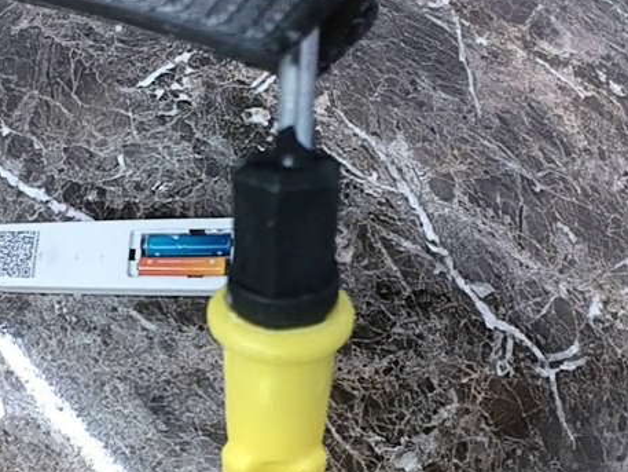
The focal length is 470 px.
| measured depth of the surface at 506,405 (mm) | 222 |
| the surface at 177,469 depth value (mm) | 206 |
| 3D distance between the surface at 619,363 and the surface at 396,343 (mm) | 139 |
| distance camera to the surface at 619,363 (mm) | 230 |
| the surface at 388,369 camera range (mm) | 225 |
| depth at the surface at 396,343 (mm) | 229 |
